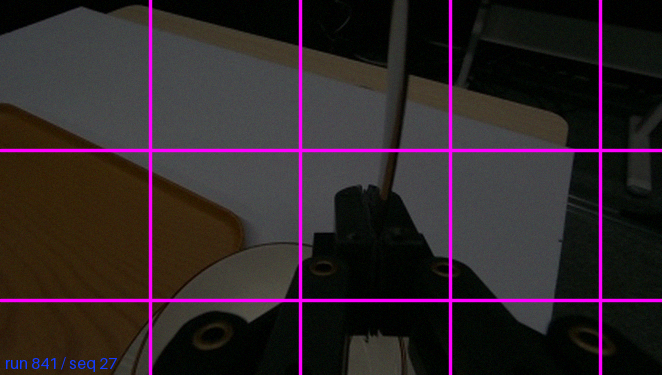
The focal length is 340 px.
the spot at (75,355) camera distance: 211 mm.
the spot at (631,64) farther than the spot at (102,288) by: 968 mm.
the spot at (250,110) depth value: 395 mm.
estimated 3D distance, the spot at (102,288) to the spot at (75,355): 45 mm.
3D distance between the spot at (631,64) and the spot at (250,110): 1469 mm.
